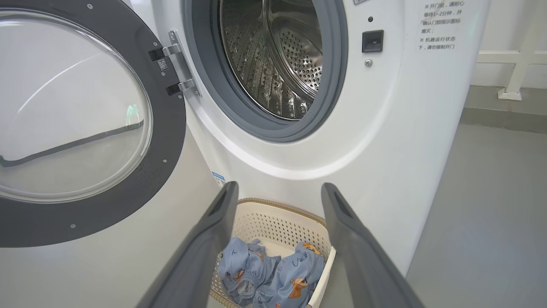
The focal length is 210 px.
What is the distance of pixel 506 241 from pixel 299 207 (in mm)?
451

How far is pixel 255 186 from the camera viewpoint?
534 mm

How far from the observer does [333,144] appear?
1.080 feet

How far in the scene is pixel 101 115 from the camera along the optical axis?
1.336 feet

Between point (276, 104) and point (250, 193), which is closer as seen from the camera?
point (276, 104)

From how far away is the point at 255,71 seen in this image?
0.516m

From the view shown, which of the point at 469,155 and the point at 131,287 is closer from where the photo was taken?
the point at 131,287

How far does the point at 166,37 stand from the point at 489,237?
0.810 metres

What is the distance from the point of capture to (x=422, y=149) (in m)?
0.233

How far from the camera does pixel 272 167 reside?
0.459 m

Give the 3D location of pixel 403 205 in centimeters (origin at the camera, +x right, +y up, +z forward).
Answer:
(18.1, -7.1, 29.2)

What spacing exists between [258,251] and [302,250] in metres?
0.129

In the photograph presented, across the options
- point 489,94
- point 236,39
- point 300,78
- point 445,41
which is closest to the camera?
point 445,41

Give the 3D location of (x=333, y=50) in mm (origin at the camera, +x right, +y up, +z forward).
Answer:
(70, 122, 247)

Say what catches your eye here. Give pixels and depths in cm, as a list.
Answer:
- hinge [186,85]: 45.4 cm

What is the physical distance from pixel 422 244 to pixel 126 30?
0.738 meters

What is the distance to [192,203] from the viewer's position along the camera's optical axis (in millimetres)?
741

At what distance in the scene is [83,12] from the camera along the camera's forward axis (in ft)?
1.046
